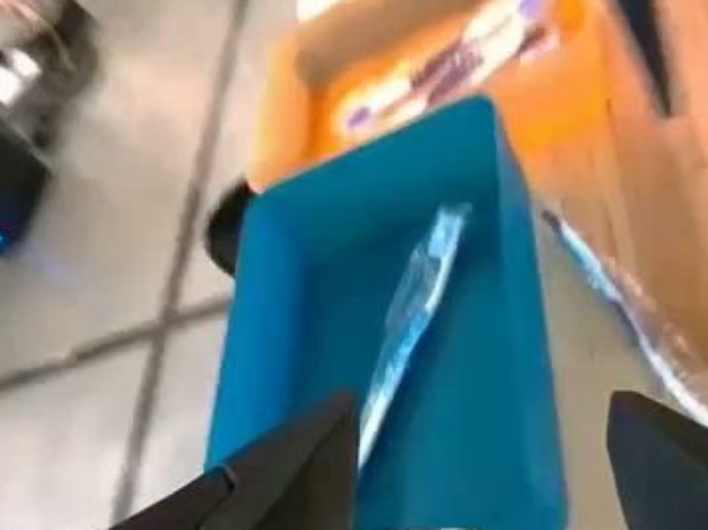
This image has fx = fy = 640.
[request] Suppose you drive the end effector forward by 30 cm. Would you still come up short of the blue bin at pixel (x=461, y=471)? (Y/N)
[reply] N.
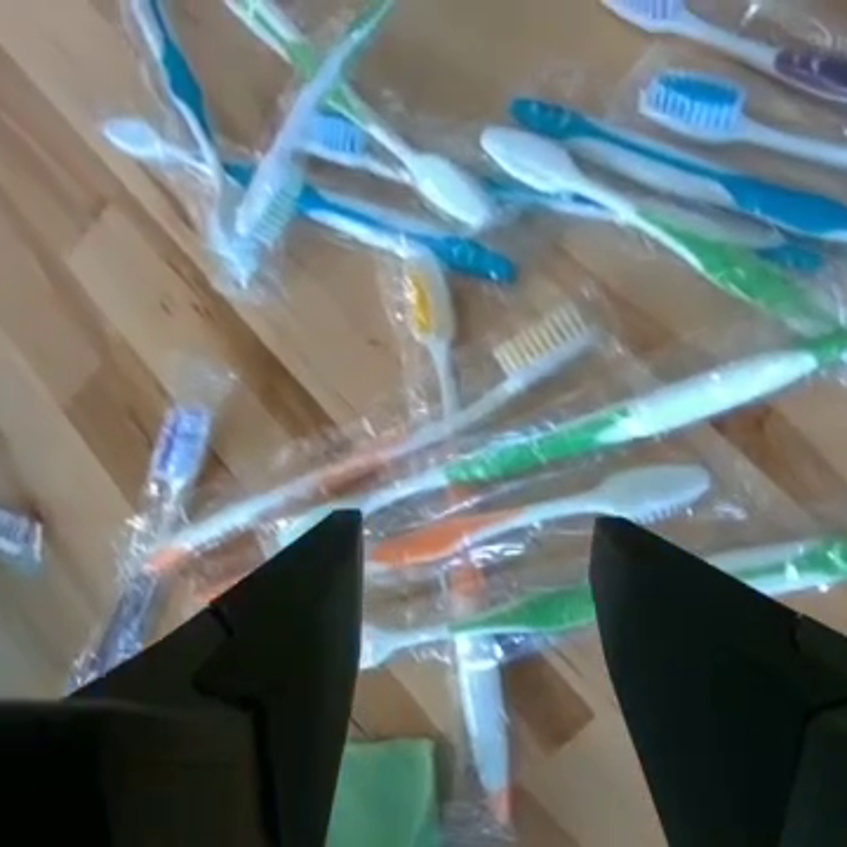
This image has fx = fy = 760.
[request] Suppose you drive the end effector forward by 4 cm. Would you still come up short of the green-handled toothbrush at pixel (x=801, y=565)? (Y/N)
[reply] Y.
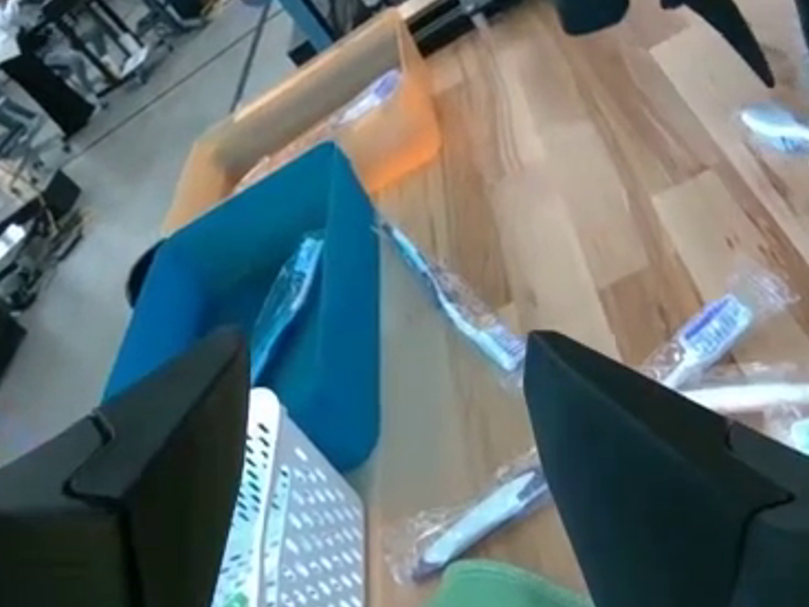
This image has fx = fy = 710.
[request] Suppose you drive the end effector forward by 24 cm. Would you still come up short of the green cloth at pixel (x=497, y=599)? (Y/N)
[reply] N.
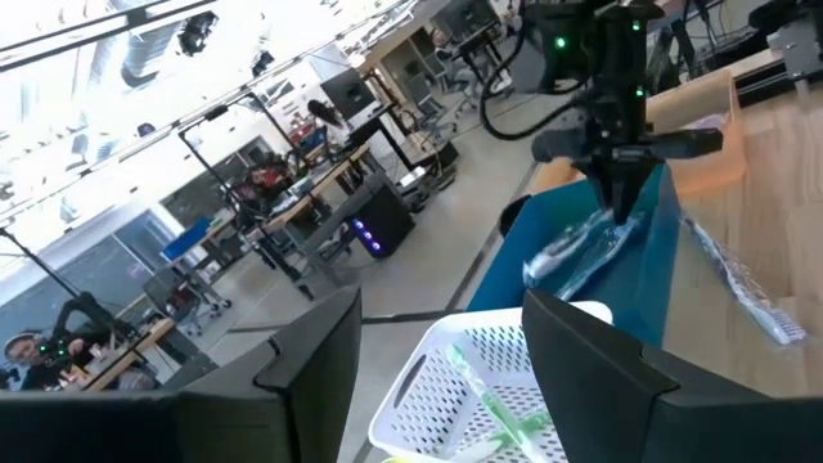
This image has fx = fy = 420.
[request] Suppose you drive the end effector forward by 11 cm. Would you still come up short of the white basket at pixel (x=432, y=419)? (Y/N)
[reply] Y.
